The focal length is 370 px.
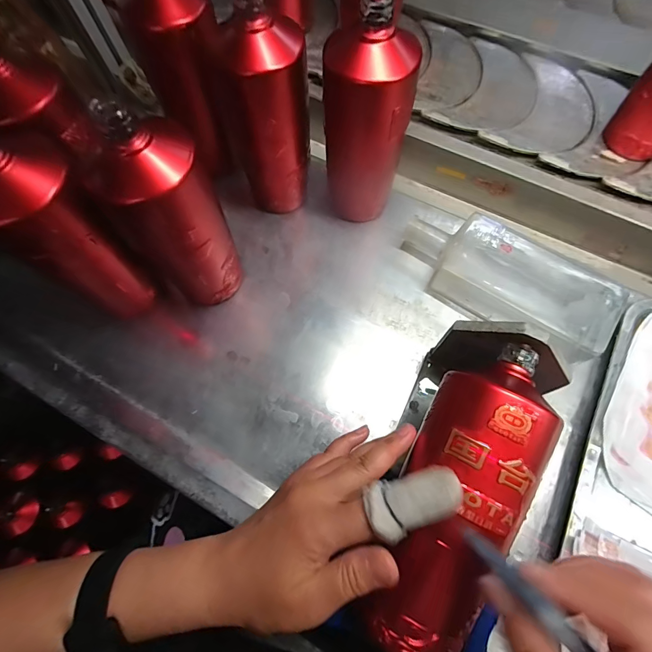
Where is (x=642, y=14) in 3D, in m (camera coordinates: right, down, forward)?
(0.471, -0.463, 0.543)

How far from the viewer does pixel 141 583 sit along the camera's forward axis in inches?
9.32

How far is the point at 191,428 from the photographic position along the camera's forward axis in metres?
0.37

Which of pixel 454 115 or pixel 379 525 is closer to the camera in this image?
pixel 379 525

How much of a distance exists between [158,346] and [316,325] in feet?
0.58

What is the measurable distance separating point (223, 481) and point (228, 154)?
359mm

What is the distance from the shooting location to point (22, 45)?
1.395ft

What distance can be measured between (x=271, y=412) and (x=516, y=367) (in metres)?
0.23

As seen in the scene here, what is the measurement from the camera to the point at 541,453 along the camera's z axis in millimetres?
237

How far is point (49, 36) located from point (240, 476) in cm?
57.2

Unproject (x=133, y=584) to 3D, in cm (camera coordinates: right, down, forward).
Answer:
(-12.5, 16.8, 23.8)

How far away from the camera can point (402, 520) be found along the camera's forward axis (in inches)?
8.20

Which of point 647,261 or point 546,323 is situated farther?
point 647,261

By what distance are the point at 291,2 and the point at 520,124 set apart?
35.6 centimetres

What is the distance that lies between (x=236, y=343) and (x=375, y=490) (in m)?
0.24

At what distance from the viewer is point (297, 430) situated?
0.36 metres

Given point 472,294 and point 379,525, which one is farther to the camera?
point 472,294

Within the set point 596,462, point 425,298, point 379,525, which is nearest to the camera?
point 379,525

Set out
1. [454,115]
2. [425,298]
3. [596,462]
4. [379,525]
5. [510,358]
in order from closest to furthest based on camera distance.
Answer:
[379,525] → [510,358] → [596,462] → [425,298] → [454,115]

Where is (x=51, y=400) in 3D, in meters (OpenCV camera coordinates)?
(-0.276, 0.075, 0.367)

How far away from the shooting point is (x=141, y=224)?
30.0cm

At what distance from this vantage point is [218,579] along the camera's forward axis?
0.733 ft

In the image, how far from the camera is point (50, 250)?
30.3 cm
